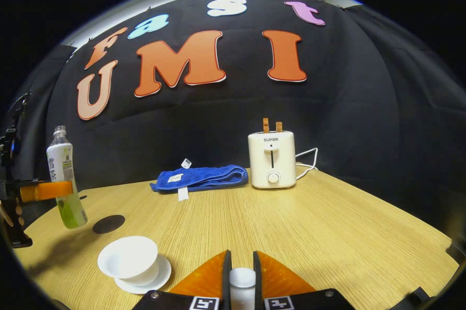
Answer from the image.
Prompt: What's the actual width across the white toaster?
Options: 23.0 cm | 42.9 cm | 12.3 cm | 79.9 cm
Response: 12.3 cm

Prompt: Now determine: the blue towel or the white toaster, which is farther from the camera?
Options: the white toaster | the blue towel
Response: the blue towel

